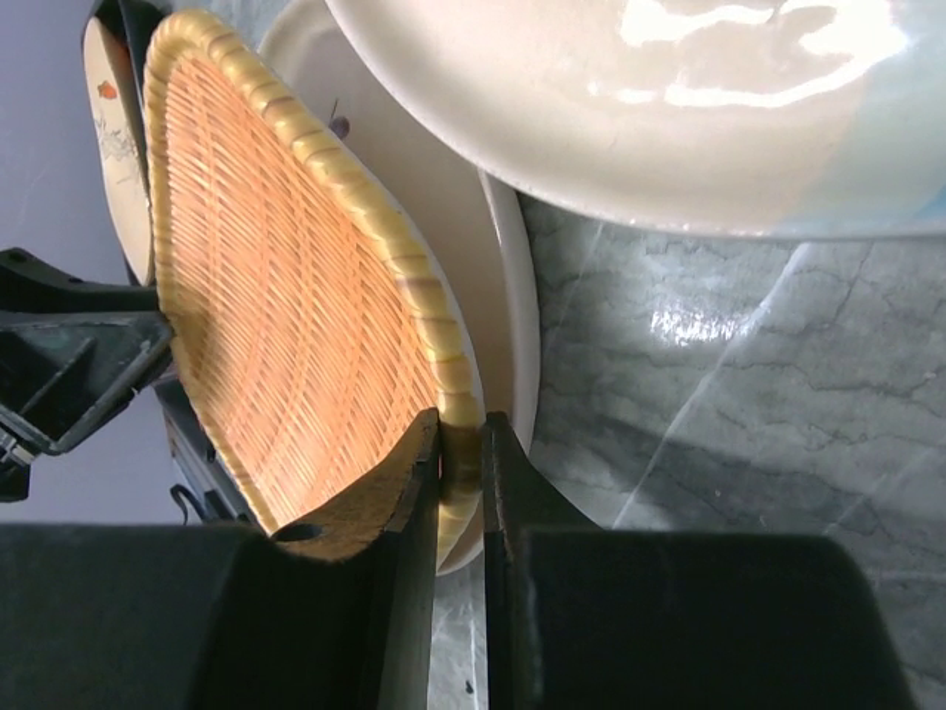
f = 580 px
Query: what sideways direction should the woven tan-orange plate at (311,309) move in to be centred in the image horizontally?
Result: right
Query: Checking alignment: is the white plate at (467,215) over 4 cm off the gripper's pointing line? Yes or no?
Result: no
